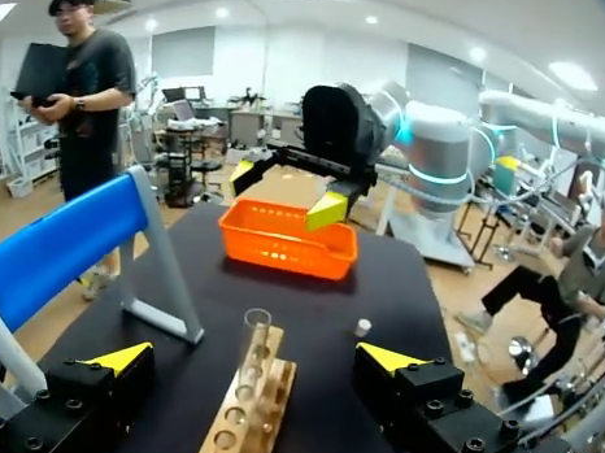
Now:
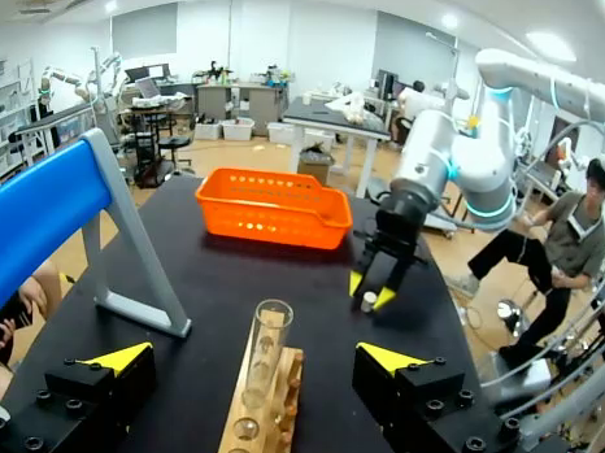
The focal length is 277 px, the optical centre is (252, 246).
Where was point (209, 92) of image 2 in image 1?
[243, 119]
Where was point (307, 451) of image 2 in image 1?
[288, 449]
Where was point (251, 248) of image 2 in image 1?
[263, 273]
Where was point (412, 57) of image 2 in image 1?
[440, 90]
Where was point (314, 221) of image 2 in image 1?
[322, 253]
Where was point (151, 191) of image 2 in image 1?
[180, 212]
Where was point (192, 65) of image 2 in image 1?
[228, 90]
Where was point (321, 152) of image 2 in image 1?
hidden
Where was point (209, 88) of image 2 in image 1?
[243, 115]
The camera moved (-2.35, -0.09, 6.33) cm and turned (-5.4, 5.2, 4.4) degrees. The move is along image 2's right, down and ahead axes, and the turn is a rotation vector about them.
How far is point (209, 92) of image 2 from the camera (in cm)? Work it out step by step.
In image 1: (243, 119)
Lens distortion: too large to triangulate
Estimated depth: about 336.3 cm
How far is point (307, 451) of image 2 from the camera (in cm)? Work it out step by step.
In image 1: (288, 449)
Lens distortion: too large to triangulate
Estimated depth: about 24.2 cm
